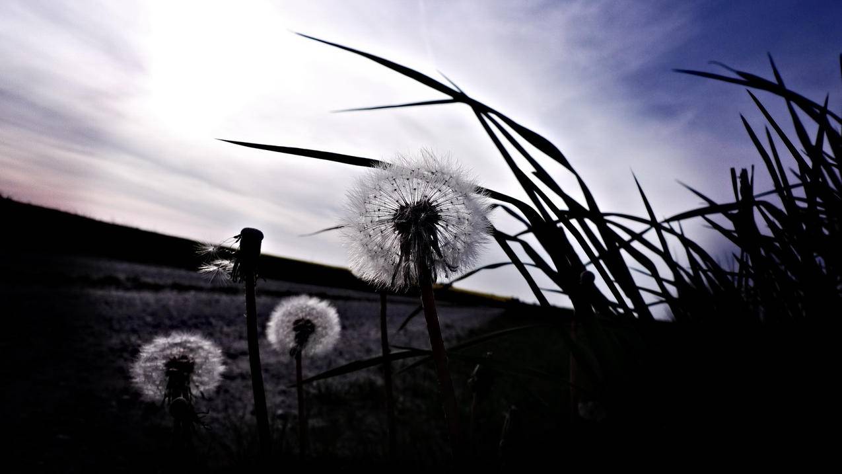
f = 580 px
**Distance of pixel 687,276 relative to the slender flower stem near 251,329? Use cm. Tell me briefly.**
Approximately 19 cm.

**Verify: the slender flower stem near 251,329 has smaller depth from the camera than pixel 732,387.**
no

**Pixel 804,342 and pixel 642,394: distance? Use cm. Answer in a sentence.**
The distance is about 6 cm.

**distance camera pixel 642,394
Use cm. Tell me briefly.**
22 cm.

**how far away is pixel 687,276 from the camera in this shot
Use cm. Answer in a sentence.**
It's 26 cm away.

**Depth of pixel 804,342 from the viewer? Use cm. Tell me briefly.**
Somewhere near 22 cm.

